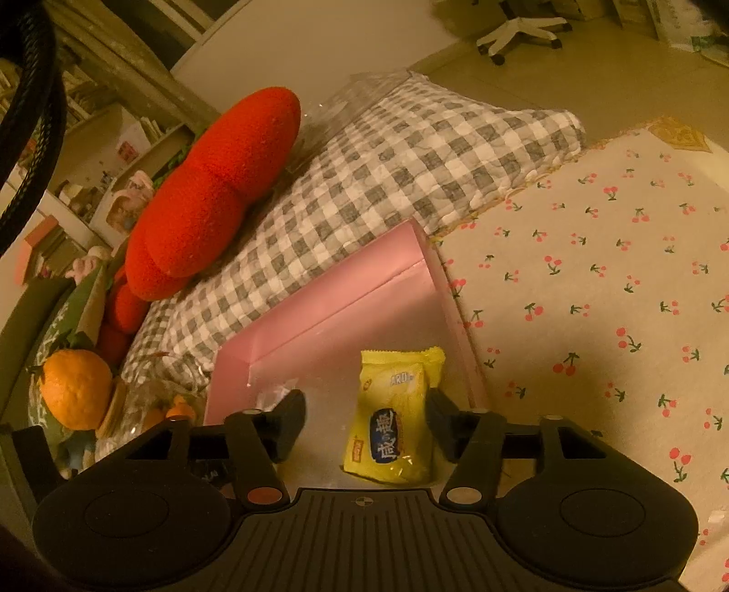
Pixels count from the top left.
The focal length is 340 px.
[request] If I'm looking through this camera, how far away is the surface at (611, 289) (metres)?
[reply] Depth: 0.175 metres.
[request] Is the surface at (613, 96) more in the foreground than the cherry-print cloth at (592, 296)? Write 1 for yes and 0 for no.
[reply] 0
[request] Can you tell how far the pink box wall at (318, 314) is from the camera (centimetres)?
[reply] Maybe 32.9 centimetres.
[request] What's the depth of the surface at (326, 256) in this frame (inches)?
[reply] 12.9 inches from the camera.
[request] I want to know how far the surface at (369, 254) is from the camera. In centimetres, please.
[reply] Close to 28.7 centimetres.
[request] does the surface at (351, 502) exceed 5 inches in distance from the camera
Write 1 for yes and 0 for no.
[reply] 0
